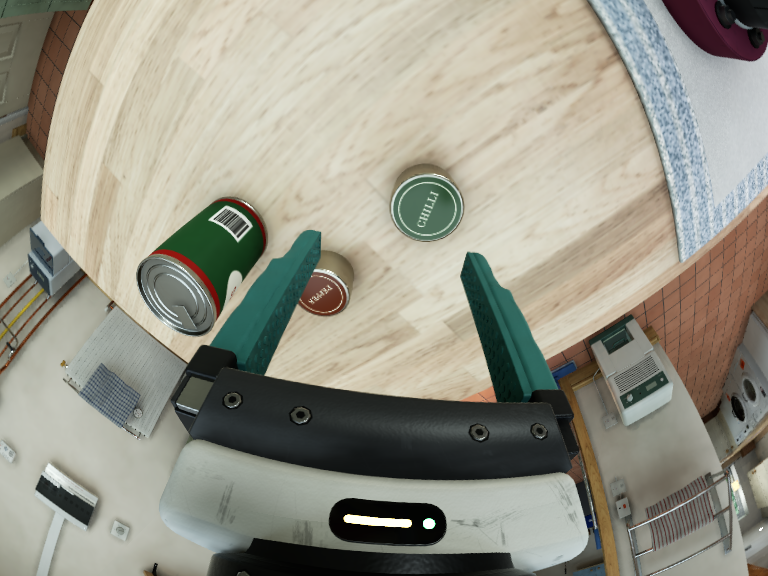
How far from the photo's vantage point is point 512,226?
0.824 feet

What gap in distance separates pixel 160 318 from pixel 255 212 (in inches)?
5.02

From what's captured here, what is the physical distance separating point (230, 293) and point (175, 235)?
0.06 m

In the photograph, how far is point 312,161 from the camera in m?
0.23

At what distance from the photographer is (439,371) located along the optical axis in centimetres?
37.8

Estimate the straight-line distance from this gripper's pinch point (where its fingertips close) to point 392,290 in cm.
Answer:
13.8

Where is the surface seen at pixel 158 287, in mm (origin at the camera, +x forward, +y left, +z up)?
(183, 170, 0)

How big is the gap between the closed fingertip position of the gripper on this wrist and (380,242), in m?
0.11

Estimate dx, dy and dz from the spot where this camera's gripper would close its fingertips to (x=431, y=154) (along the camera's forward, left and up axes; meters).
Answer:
(0.053, -0.033, 0.086)

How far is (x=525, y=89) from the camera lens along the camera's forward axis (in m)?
0.18

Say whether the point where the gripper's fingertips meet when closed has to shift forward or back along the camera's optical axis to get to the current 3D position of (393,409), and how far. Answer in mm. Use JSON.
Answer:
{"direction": "back", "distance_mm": 107}

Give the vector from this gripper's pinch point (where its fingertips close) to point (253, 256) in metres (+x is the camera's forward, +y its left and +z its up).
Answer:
(0.081, 0.120, 0.009)

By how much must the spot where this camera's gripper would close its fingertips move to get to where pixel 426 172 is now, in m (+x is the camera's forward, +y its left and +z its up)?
(0.032, -0.025, 0.062)

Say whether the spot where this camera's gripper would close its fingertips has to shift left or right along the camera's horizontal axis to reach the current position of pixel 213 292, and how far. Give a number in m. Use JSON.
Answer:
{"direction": "left", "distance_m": 0.124}

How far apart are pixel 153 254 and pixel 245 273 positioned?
3.33 inches

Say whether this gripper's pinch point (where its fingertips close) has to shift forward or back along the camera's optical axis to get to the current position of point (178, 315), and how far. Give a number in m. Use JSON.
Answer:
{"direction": "forward", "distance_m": 0.029}

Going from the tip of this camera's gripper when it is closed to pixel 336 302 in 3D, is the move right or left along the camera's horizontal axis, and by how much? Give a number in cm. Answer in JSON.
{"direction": "left", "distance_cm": 4.8}

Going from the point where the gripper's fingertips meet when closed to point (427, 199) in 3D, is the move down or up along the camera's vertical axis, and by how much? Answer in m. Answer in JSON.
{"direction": "up", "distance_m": 0.045}

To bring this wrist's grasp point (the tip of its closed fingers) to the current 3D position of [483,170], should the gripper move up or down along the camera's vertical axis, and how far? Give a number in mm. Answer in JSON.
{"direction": "up", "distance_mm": 77}

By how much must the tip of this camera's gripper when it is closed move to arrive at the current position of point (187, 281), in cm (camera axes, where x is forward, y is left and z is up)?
(1.0, 14.0, -1.5)
